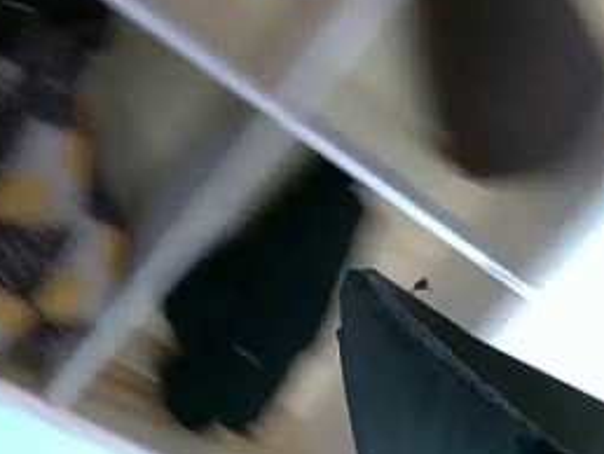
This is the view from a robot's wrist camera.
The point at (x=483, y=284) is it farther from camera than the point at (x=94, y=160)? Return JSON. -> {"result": true}
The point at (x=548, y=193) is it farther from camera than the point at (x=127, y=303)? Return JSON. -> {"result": true}
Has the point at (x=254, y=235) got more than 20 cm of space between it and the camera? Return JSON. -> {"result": true}
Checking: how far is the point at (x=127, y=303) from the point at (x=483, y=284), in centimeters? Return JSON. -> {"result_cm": 11.9}
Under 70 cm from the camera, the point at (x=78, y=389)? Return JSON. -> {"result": true}
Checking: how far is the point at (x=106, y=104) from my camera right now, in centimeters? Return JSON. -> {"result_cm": 27.1}
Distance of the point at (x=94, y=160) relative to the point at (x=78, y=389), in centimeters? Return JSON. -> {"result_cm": 7.9}
